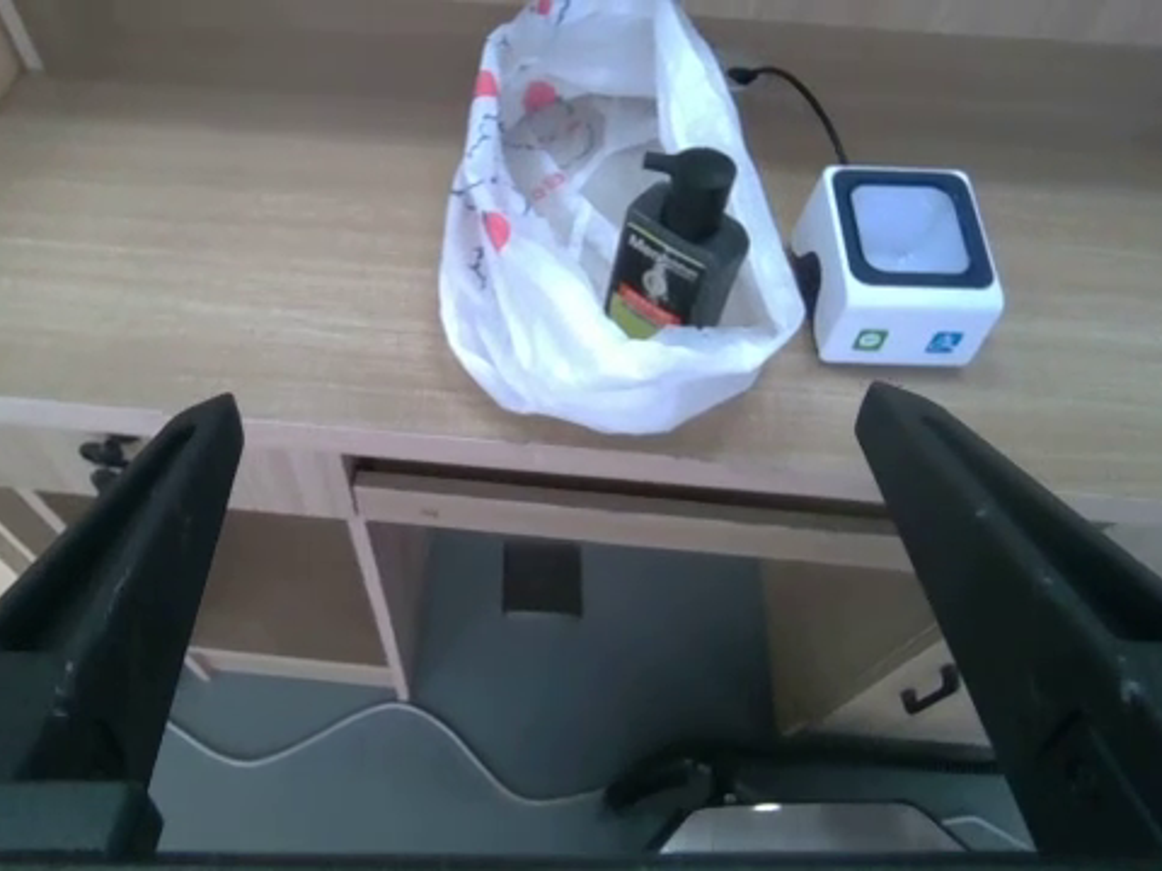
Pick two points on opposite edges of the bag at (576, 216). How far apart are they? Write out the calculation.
Actual size ≈ 19.2 cm
Edge pixels: (449, 216), (771, 216)
Size in pixels = 771 - 449 = 322 px
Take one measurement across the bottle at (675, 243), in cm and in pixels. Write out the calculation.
Actual size ≈ 6.4 cm
Edge pixels: (623, 228), (739, 263)
Size in pixels = √((739 - 623)² + (263 - 228)²) = 121 px
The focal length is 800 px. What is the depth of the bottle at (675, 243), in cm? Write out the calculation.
Distance from the camera = focal length × actual size / size in pixels = 800 × 6.4 / 121 = 42.3 cm
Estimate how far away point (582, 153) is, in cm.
58.8
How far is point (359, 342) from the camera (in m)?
0.492
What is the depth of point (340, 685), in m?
1.081
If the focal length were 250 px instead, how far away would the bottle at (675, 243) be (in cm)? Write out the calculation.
Distance from the camera = focal length × actual size / size in pixels = 250 × 6.4 / 121 = 13.2 cm
